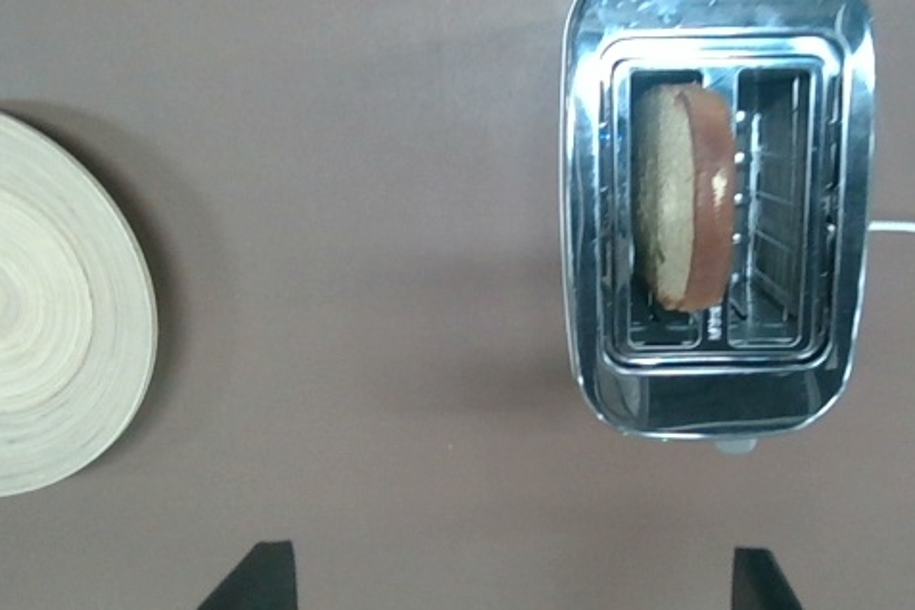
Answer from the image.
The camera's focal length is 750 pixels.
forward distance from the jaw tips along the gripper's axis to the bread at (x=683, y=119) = 7 in
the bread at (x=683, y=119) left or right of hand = Right
